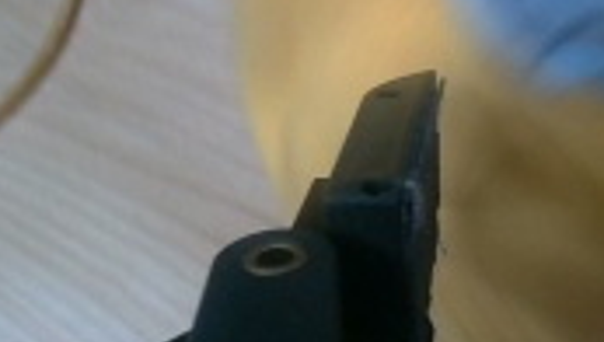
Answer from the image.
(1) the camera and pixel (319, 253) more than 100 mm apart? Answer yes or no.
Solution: no
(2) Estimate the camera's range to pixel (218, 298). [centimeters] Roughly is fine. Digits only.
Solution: 7
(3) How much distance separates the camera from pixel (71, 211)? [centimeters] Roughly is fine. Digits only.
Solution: 30
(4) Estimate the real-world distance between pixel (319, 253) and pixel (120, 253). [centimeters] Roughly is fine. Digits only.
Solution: 22
